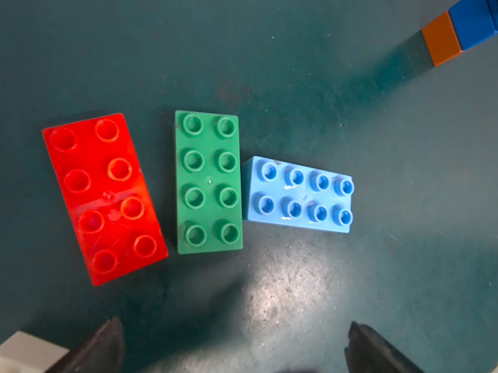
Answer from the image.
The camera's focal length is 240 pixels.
Query: With the green brick at [207, 132] as the fixed target, is the light blue brick at [296, 196] moved down or up in the image?
a) down
b) up
Result: b
Query: For a robot that picked up the light blue brick at [296, 196], which way would it carry it to reach the green brick at [207, 132], left or right in the frame?
a) right
b) left
Result: b
Query: Would you say the green brick at [207, 132] is wider than 2 inches?
a) Yes
b) No
Result: b
